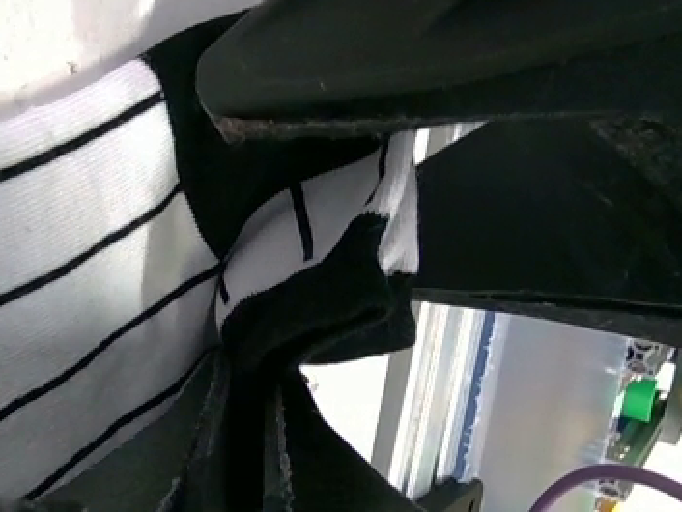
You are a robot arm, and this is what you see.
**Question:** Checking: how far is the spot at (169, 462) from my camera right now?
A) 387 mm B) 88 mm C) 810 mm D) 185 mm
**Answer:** B

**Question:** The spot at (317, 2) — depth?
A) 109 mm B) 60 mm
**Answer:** A

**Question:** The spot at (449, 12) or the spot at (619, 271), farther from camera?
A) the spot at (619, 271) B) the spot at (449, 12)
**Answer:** A

